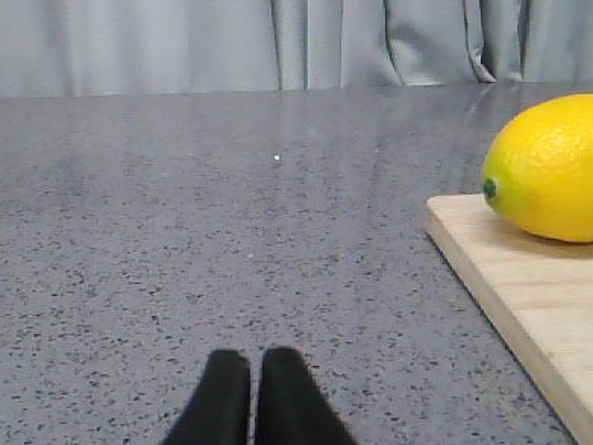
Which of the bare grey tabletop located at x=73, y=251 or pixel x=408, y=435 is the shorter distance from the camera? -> Going with pixel x=408, y=435.
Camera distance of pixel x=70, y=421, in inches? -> It's roughly 10.2 inches from the lens.
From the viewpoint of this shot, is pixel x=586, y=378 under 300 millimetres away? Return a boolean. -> true
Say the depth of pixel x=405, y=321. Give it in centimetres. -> It's 32.0 centimetres away.
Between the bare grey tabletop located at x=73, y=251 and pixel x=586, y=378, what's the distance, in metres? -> About 0.249 metres.
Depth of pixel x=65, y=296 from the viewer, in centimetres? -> Estimated at 33.8 centimetres.
